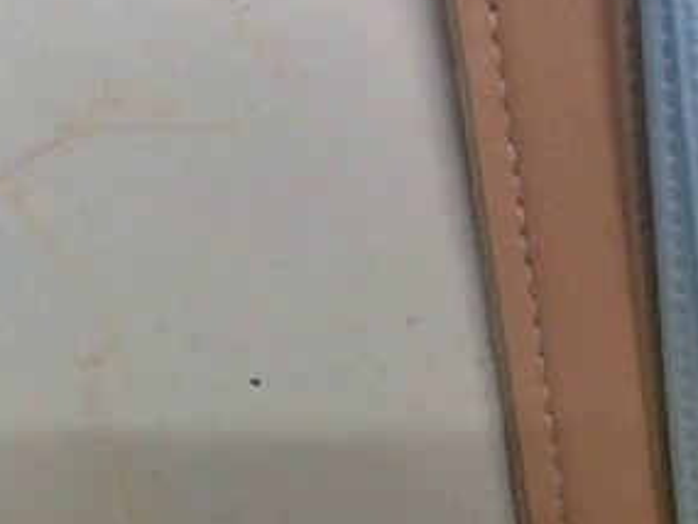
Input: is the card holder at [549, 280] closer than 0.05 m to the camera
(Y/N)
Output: N
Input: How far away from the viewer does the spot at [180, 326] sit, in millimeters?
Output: Looks like 88 mm.
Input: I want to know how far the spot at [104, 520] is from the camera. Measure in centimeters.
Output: I'd estimate 8.9 cm.
